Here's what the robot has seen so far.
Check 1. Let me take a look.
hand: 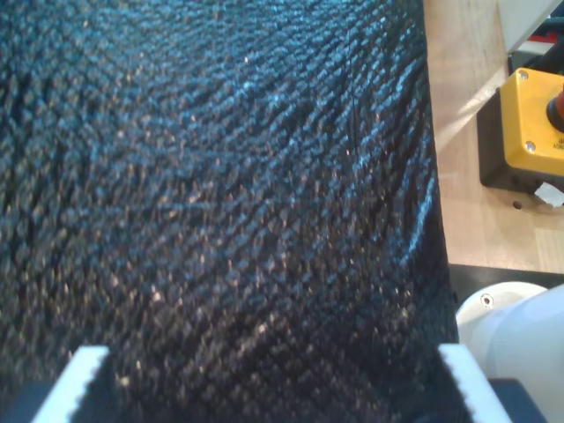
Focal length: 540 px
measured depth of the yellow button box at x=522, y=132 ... 367 millimetres.
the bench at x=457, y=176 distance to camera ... 410 millimetres.
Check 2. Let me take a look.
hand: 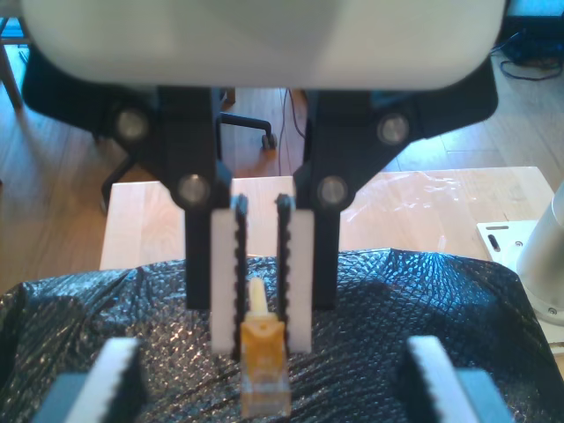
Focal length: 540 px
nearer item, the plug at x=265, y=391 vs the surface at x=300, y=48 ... The surface at x=300, y=48.
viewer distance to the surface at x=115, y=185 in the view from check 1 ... 267 millimetres.
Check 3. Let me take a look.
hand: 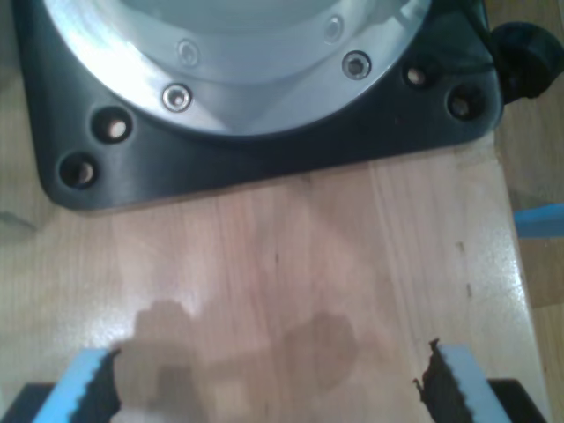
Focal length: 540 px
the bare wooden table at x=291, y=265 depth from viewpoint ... 173 millimetres.
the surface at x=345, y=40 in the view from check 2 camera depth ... 92 millimetres.
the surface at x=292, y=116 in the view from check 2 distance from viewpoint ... 2149 millimetres.
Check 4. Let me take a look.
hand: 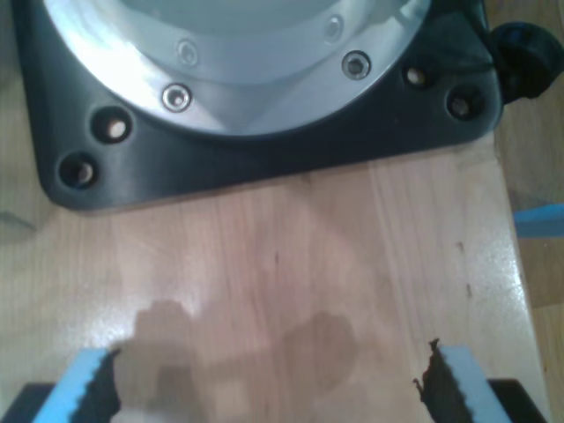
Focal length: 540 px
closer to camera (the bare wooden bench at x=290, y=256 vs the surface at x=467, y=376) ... The surface at x=467, y=376.
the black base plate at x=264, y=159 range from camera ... 158 millimetres.
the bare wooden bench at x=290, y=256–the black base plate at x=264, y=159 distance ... 34 millimetres.
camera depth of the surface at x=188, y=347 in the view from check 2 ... 492 millimetres.
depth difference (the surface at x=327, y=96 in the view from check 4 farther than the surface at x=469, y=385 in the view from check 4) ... 44 millimetres.
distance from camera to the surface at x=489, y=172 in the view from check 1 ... 402 millimetres.
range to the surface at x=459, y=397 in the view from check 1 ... 107 millimetres.
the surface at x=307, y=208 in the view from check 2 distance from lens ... 129 millimetres.
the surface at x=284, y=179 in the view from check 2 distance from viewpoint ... 778 millimetres.
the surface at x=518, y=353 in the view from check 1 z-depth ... 302 millimetres.
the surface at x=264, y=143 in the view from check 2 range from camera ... 2010 millimetres.
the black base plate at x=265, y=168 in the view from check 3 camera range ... 170 millimetres.
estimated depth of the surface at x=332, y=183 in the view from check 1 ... 292 millimetres.
